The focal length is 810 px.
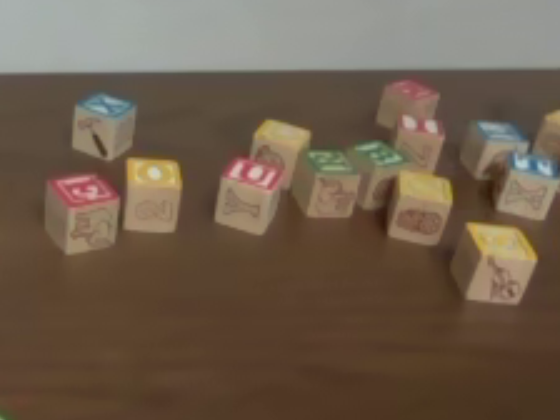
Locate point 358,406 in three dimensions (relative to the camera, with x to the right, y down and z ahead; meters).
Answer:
(0.032, 0.085, 0.366)

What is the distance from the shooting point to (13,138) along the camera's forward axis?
0.506 m

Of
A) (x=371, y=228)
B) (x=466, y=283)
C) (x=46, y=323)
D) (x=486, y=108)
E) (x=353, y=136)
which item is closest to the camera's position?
(x=46, y=323)

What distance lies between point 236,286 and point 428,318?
0.098m

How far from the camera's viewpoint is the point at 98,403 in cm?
33.1

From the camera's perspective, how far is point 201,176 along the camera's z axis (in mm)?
514

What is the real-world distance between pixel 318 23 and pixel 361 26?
0.040 meters

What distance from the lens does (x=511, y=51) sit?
789 mm

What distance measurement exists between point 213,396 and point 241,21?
0.383m

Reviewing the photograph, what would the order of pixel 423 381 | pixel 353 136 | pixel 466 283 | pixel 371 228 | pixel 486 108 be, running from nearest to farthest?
pixel 423 381
pixel 466 283
pixel 371 228
pixel 353 136
pixel 486 108

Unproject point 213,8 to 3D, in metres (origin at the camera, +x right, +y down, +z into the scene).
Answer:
(-0.054, -0.159, 0.640)

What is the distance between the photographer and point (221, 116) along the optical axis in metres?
0.594

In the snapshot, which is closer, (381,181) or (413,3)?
(381,181)

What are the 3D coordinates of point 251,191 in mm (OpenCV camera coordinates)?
(-18, -10, 454)

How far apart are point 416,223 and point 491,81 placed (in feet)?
1.032

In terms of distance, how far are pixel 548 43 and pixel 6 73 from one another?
0.499 m

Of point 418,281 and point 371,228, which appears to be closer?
point 418,281

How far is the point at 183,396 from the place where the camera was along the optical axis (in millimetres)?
347

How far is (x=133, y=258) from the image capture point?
1.386 ft

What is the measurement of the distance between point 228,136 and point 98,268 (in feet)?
0.612

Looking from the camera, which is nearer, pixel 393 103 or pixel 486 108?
pixel 393 103

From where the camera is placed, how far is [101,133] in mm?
498

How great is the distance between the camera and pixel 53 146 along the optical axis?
1.672 feet
